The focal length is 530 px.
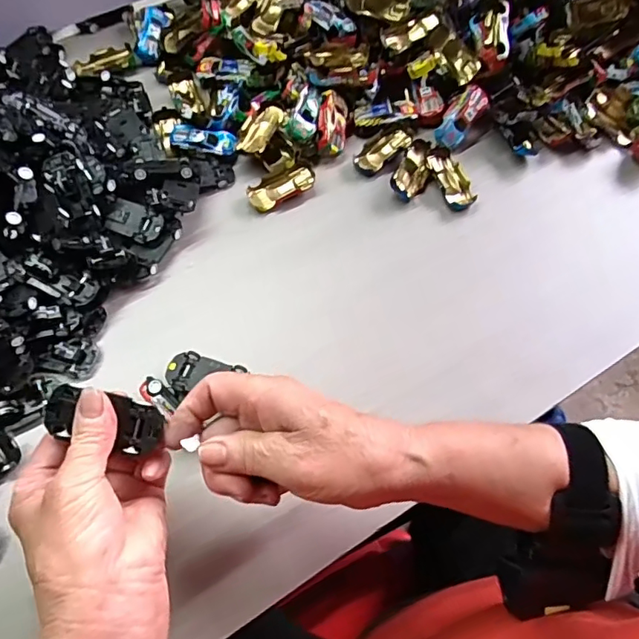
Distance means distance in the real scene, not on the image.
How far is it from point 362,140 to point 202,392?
323 mm

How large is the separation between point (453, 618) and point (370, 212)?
33.1 cm

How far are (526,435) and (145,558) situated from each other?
0.692ft

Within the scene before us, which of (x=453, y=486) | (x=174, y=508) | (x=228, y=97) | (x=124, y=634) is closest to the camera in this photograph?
(x=124, y=634)

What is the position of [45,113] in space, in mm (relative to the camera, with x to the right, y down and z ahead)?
(-239, -180, 461)

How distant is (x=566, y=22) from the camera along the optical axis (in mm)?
521

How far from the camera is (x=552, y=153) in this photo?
1.676 ft

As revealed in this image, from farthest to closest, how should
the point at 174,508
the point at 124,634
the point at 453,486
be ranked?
1. the point at 174,508
2. the point at 453,486
3. the point at 124,634

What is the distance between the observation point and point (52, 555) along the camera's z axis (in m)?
0.244

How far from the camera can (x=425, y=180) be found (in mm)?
489

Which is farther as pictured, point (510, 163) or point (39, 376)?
point (510, 163)

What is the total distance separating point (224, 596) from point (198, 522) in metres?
0.050

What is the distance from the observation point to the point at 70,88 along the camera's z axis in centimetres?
51.2

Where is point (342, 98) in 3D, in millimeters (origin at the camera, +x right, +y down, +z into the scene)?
(22, -212, 506)

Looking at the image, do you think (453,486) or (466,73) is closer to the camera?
(453,486)

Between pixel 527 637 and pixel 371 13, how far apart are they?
0.547 meters

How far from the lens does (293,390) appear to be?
11.07 inches

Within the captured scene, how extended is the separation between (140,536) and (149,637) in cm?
4.7

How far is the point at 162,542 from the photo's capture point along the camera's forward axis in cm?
28.0

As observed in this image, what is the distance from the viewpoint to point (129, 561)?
259 mm

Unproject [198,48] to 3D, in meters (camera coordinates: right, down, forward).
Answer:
(-0.124, -0.276, 0.538)

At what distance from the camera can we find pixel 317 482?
263 mm

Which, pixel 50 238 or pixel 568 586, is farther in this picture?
pixel 50 238
